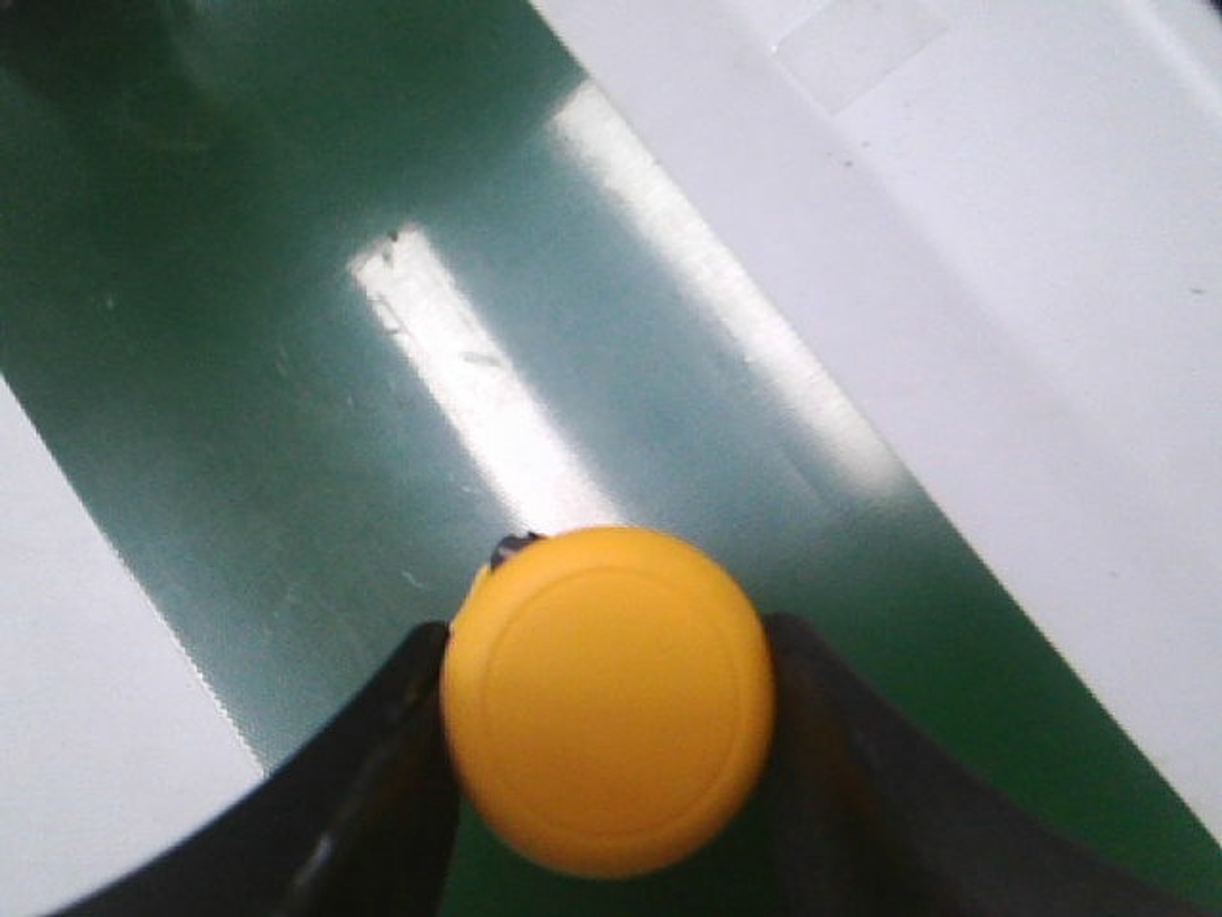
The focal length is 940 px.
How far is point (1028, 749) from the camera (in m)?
0.193
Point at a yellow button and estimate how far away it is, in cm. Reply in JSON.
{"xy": [608, 669], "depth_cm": 9.8}
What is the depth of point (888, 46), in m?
0.302
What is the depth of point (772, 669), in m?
0.104
